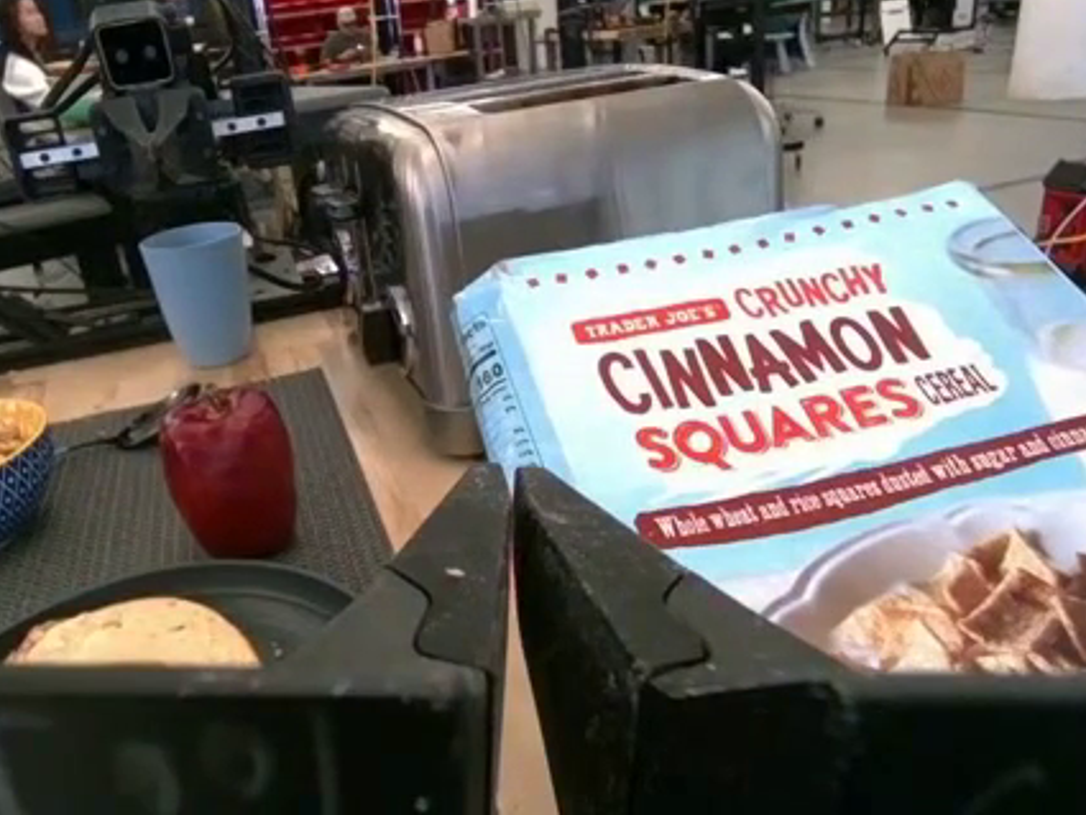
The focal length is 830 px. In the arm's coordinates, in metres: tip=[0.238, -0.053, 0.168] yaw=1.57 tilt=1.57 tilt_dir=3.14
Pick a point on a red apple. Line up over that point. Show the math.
Red apple: pixel (226, 440)
Going straight down, the gripper lands: below the picture
Error right in the picture: about -0.117 m
Error up in the picture: about 0.242 m
Picture right, in the arm's axes = (cos(yaw), sin(yaw)) = (cos(1.57), sin(1.57)) = (0.001, 1.000)
Picture up, in the arm's axes = (-sin(yaw), cos(yaw)) = (-1.000, 0.001)
Move = error right * picture right + error up * picture up = -0.117 * (0.001, 1.000) + 0.242 * (-1.000, 0.001) = (-0.242, -0.117) m
New position = tip + move = (0.238, -0.053) + (-0.242, -0.117) = (-0.004, -0.170) m
Length of the move = sqrt((-0.242)^2 + (-0.117)^2) = 0.269 m
Lined up to begin with (within 0.02 m)? 0.269 >= 0.02, so no
